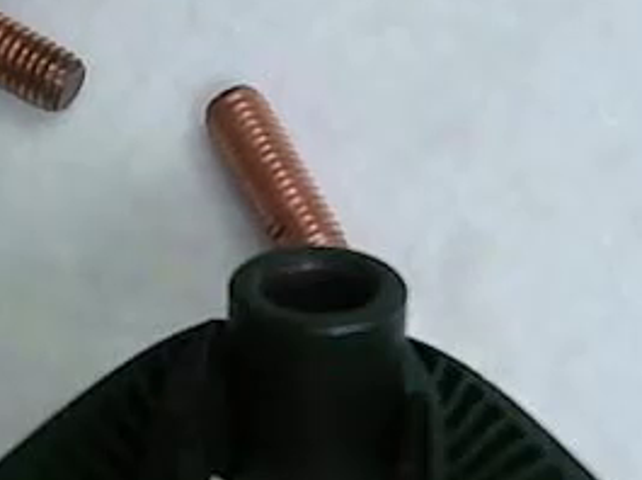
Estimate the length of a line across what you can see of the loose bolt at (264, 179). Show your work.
True size ≈ 1.0 cm
Endpoints: (241, 194), (301, 158)
Size in pixels = √((301 − 241)² + (194 − 158)²) = 70 px
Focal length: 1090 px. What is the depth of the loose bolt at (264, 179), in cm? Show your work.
Depth = focal length × true size ÷ size in pixels = 1090 × 1.0 ÷ 70 = 15.6 cm
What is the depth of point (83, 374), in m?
0.15
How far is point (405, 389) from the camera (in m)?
0.13
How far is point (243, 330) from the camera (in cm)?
12.1
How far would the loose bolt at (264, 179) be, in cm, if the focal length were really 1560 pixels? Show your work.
Depth = focal length × true size ÷ size in pixels = 1560 × 1.0 ÷ 70 = 22.3 cm
